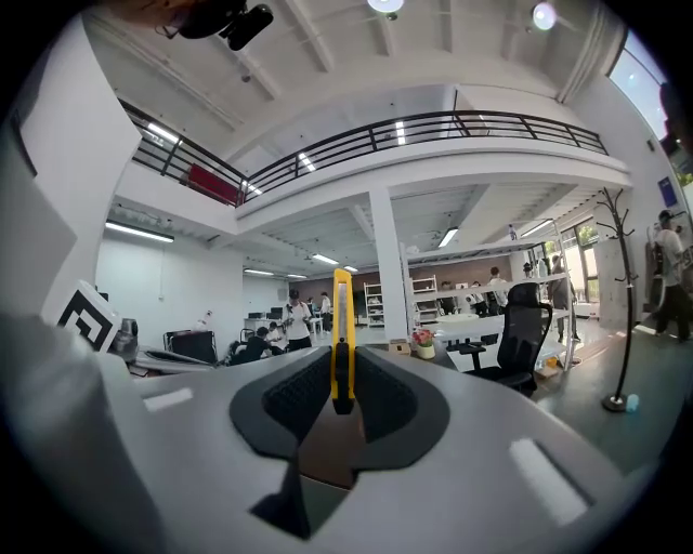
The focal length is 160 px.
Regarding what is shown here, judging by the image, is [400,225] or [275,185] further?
[400,225]

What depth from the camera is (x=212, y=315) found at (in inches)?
109.84

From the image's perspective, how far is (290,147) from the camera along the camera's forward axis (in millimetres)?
4157

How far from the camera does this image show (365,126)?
192.5 centimetres

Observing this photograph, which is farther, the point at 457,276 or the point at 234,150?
the point at 457,276

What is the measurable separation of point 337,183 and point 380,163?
1.777 feet

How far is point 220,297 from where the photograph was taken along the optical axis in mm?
3017

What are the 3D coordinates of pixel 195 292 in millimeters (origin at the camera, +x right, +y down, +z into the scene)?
(-2981, 404, 2522)

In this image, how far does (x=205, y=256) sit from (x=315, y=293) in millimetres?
3478

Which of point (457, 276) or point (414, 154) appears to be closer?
point (414, 154)

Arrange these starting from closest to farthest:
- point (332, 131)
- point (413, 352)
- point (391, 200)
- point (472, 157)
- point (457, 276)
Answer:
1. point (413, 352)
2. point (472, 157)
3. point (391, 200)
4. point (332, 131)
5. point (457, 276)

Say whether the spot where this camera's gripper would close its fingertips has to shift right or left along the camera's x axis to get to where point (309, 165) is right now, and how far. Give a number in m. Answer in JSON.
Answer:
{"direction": "left", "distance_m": 0.565}

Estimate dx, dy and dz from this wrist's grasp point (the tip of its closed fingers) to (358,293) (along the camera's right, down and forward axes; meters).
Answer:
(0.419, 0.651, 5.165)

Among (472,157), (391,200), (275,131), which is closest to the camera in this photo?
(472,157)

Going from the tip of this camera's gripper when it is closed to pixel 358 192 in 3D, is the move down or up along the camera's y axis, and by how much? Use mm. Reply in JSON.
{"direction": "up", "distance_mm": 934}

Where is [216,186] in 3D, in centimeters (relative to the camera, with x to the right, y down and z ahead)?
(-231.5, -152.4, 223.3)

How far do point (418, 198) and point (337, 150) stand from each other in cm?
141.8

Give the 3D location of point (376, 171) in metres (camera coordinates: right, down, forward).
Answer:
(0.332, -1.121, 1.624)

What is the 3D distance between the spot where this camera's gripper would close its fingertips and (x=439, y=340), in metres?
1.625

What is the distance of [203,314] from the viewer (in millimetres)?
2600

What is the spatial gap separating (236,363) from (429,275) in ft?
17.787

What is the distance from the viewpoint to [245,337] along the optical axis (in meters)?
3.336

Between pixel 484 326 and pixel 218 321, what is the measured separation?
447.6cm

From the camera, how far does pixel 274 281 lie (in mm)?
5277

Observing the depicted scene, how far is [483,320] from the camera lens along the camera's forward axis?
1546 millimetres

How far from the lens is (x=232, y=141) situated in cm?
266.7

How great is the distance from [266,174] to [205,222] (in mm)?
1444
